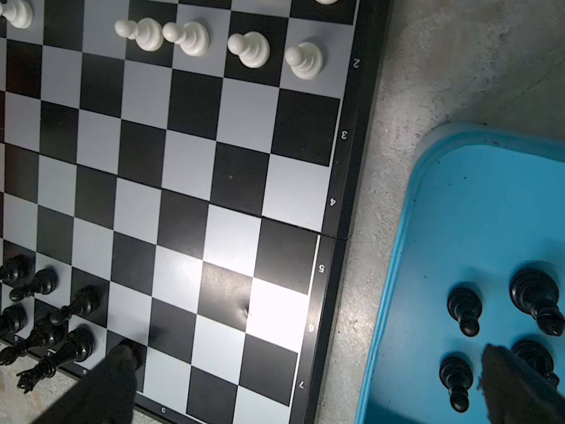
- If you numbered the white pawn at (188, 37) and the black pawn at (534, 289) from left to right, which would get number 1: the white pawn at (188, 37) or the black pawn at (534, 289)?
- the white pawn
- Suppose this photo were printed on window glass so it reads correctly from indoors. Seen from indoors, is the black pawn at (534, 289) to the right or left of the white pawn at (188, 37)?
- right
